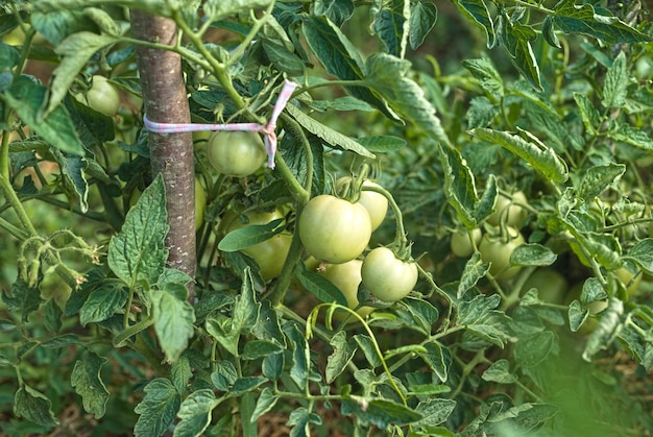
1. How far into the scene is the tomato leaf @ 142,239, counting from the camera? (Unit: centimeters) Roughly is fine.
about 84 cm
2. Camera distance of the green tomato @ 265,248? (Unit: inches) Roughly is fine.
about 39 in
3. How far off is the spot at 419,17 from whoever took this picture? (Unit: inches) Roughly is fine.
about 36 in
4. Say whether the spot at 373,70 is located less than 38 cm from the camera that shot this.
no
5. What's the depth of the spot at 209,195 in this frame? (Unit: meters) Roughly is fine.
about 1.01 m
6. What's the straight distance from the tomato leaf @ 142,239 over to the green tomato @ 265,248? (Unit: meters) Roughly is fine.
about 0.17 m
